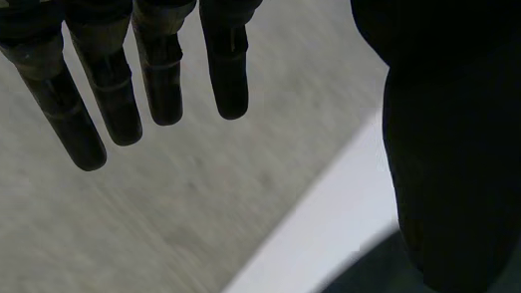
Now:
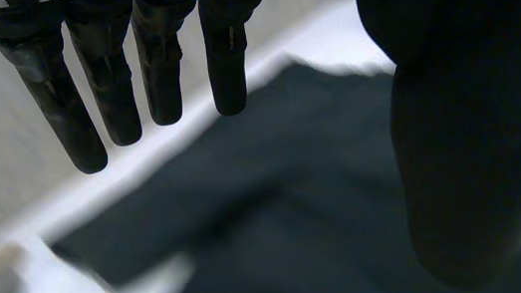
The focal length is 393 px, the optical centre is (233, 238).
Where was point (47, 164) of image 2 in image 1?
out of view
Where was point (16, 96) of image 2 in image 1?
[87, 265]
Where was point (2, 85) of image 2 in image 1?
[70, 256]
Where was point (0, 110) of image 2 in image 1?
[70, 286]
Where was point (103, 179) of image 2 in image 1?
out of view
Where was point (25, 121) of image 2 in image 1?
[100, 292]
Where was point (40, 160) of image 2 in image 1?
out of view
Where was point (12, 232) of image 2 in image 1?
out of view
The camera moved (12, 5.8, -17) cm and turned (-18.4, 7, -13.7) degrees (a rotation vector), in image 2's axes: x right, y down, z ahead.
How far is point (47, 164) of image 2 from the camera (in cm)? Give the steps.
In image 1: out of view, so can't triangulate
Estimated depth ≈ 69.1 cm
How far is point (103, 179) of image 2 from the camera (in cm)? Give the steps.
In image 1: out of view, so can't triangulate
Estimated depth ≈ 66.0 cm
